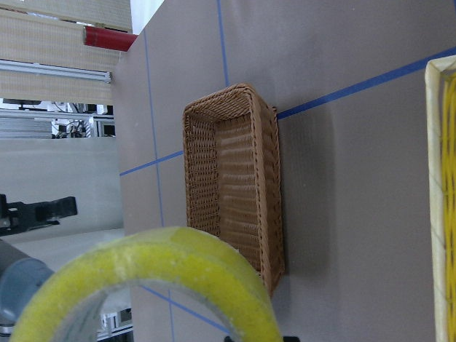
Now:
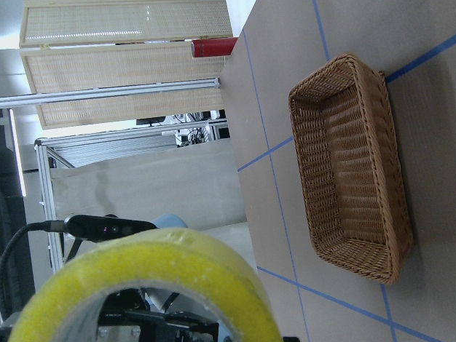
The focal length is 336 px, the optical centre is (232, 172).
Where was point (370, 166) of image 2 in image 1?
[254, 195]
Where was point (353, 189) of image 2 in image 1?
[236, 214]
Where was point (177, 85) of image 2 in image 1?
[60, 71]
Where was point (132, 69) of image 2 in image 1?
[5, 40]
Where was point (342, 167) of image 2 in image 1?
[228, 191]
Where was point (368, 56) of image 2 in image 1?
[265, 89]
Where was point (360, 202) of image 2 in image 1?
[240, 227]
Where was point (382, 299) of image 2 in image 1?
hidden
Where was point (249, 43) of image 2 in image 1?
[149, 45]
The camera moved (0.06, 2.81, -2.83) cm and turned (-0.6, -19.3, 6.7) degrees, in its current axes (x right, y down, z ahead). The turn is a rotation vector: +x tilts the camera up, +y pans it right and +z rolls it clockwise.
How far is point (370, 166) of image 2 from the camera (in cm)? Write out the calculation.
Match in image 1: (254, 195)
Lens distortion: small
Without the rotation = (254, 195) rotated by (0.6, 19.3, -6.7) degrees = (377, 183)
Shift in y = 183 − 166 = 17 px
Pixels from centre = 183 − 172 = 11 px
Depth = (focal length × move down − pixels from centre × move ahead) / shift = (336 × 2.81 − 11 × (-2.83)) / 17 = (944.16 − (-31.13)) / 17 = 975.29 / 17 = 57.4 cm
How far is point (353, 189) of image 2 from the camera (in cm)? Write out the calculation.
Match in image 1: (236, 214)
Lens distortion: small
Without the rotation = (236, 214) rotated by (0.6, 19.3, -6.7) degrees = (359, 205)
Shift in y = 205 − 189 = 16 px
Pixels from centre = 205 − 172 = 33 px
Depth = (focal length × move down − pixels from centre × move ahead) / shift = (336 × 2.81 − 33 × (-2.83)) / 16 = (944.16 − (-93.39)) / 16 = 1037.55 / 16 = 64.8 cm
